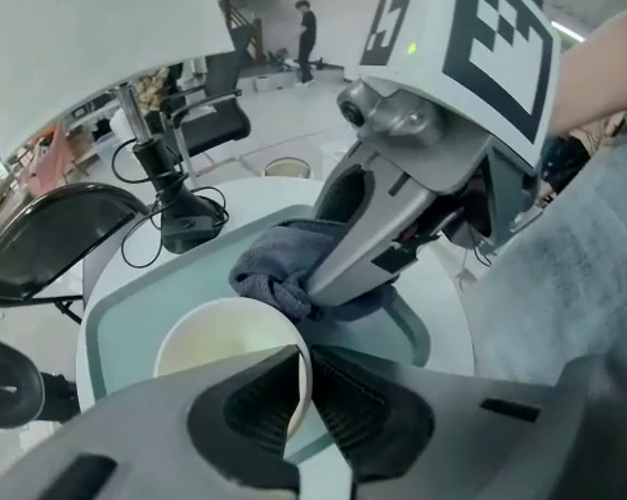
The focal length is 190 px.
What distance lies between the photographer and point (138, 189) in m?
1.376

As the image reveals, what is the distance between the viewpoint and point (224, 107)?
35.78 inches

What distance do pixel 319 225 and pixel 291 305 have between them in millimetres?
56

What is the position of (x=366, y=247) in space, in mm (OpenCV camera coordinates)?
(23, -1, 85)

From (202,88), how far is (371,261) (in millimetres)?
1533

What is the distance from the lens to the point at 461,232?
0.333 ft

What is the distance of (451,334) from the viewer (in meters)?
0.180

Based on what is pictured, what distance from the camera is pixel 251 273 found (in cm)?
11.0

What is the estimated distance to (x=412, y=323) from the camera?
184 mm

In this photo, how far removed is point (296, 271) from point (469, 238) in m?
0.109

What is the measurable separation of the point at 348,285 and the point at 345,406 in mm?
60

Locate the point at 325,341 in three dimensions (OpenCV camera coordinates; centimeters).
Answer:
(1.2, 8.6, 17.4)

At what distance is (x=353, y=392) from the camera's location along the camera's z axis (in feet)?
0.230

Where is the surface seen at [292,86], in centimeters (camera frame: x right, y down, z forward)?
(-34.3, -305.1, 299.2)

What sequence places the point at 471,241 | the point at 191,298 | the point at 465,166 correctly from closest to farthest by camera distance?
the point at 465,166 → the point at 471,241 → the point at 191,298

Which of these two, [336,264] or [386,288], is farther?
[386,288]

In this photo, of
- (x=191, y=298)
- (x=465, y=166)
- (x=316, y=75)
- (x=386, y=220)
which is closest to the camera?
(x=465, y=166)

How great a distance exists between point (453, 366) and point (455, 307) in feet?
0.224

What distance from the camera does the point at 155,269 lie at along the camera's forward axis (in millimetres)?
190

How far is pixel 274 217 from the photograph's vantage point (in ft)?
0.837

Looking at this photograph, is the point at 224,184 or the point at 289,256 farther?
the point at 224,184

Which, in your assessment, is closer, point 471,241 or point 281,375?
point 281,375

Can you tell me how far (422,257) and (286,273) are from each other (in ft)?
0.659
